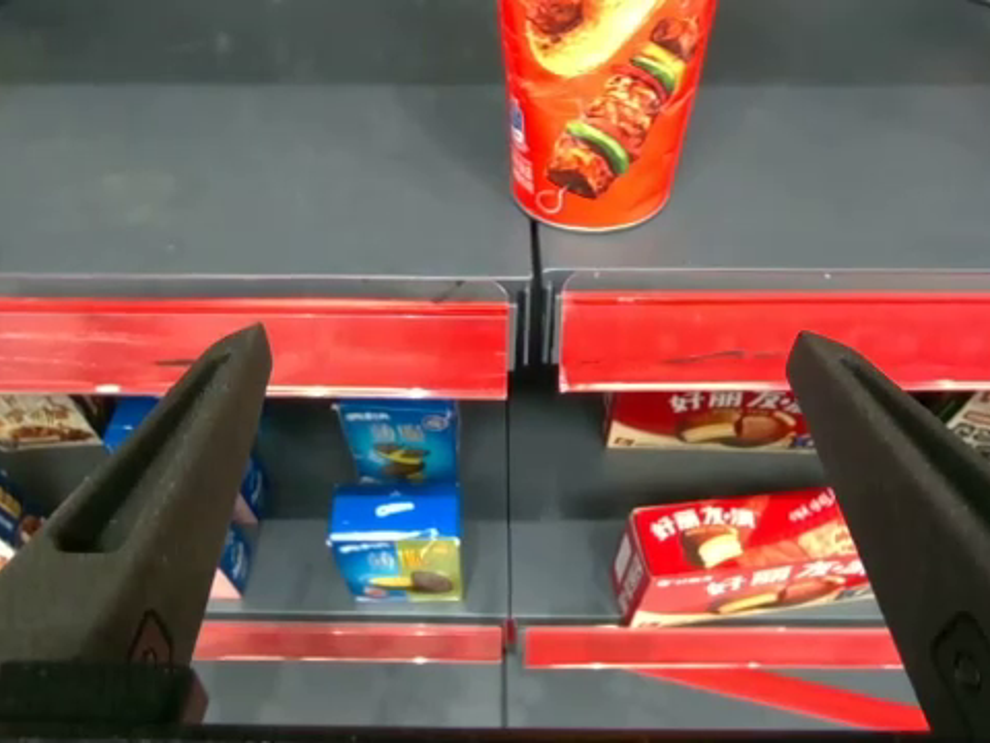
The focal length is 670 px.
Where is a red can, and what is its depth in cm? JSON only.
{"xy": [605, 54], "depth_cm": 23.7}
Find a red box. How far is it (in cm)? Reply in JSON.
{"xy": [729, 556], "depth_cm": 51.5}
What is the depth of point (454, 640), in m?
0.598
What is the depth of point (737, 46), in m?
0.376
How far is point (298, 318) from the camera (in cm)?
26.9
